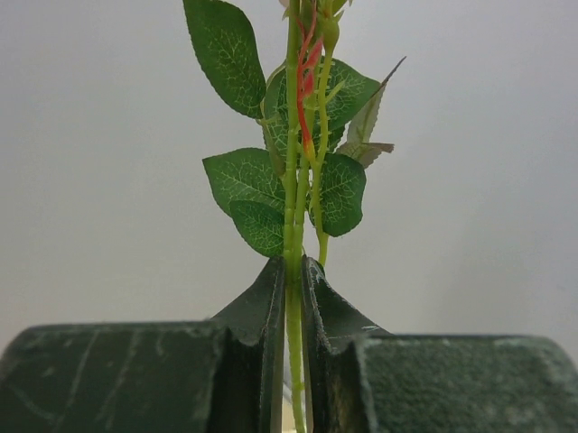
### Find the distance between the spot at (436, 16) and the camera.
38.9 cm

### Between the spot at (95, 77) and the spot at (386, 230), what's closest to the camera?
the spot at (95, 77)

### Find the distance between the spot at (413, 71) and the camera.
41.9 cm

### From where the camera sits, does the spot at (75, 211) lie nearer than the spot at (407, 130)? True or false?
true

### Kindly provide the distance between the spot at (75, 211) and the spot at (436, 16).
44.4 cm

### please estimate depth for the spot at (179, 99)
40.2 cm

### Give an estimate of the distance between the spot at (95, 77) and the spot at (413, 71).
34.4 cm

